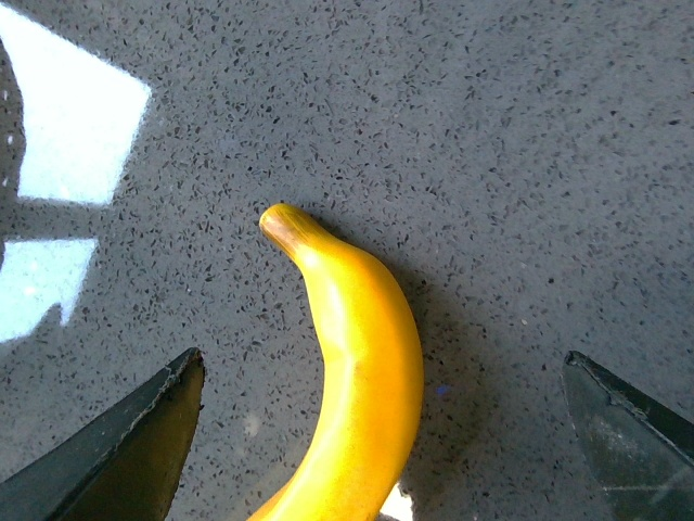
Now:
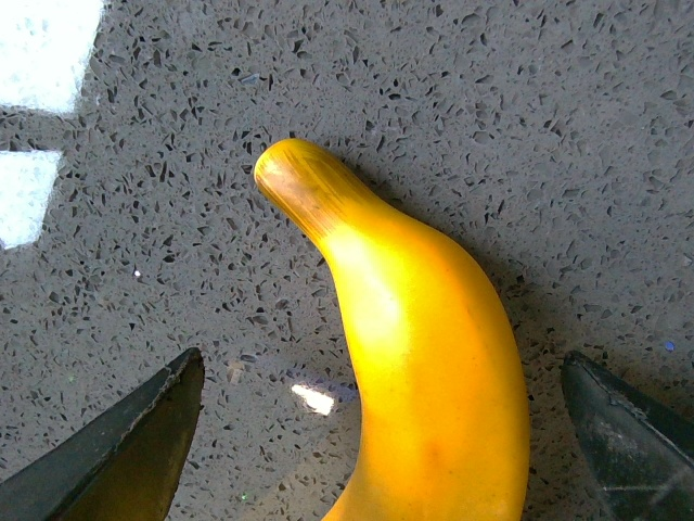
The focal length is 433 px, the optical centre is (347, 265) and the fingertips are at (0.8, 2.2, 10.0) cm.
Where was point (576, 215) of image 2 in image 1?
[452, 240]
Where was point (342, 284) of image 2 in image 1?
[313, 293]
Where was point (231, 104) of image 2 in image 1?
[247, 186]
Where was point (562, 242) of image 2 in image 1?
[446, 257]
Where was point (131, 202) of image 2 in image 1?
[187, 245]
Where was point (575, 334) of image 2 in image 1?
[463, 317]
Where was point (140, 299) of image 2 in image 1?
[189, 306]
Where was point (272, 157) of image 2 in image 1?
[269, 214]
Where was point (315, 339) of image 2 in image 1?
[299, 328]
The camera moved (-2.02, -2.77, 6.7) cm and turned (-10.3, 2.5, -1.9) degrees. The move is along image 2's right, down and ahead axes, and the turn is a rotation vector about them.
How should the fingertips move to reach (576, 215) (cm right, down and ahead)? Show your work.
In image 1: (452, 240)
Lens distortion: small
Without the rotation = (452, 240) rotated by (10.3, -2.5, 1.9) degrees = (437, 164)
Shift in x = 437 - 576 = -139 px
Pixels from centre = 437 - 347 = 90 px
Depth = (focal length × move right - pixels from centre × move ahead) / shift = (433 × (-2.02) - 90 × 6.7) / (-139) = (-874.66 - 603) / (-139) = -1477.66 / (-139) = 10.6 cm
Right of the camera = (x - centre x) × depth / focal length = (576 - 347) × 10.6 / 433 = 5.6 cm
Down from the camera = (y - centre y) × depth / focal length = (215 - 265) × 10.6 / 433 = -1.2 cm
Offset = (right, down, depth) - fingertips = (5.6, -1.2, 10.6) - (0.8, 2.2, 10.0) = (4.8, -3.4, 0.6) cm
If I closed now, would that point be between the fingertips? no
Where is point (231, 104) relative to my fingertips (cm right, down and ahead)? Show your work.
In image 1: (247, 186)
Lens distortion: small
Without the rotation = (247, 186) rotated by (10.3, -2.5, 1.9) degrees = (225, 97)
Shift in y = 97 - 104 = -7 px, too small to triangulate
Depth by eye ≈ 10.4 cm
Right of the camera = (x - centre x) × depth / focal length = (231 - 347) × 10.4 / 433 = -2.8 cm
Down from the camera = (y - centre y) × depth / focal length = (104 - 265) × 10.4 / 433 = -3.9 cm
Offset = (right, down, depth) - fingertips = (-2.8, -3.9, 10.4) - (0.8, 2.2, 10.0) = (-3.6, -6.1, 0.4) cm
If I closed now, would that point be between the fingertips? no
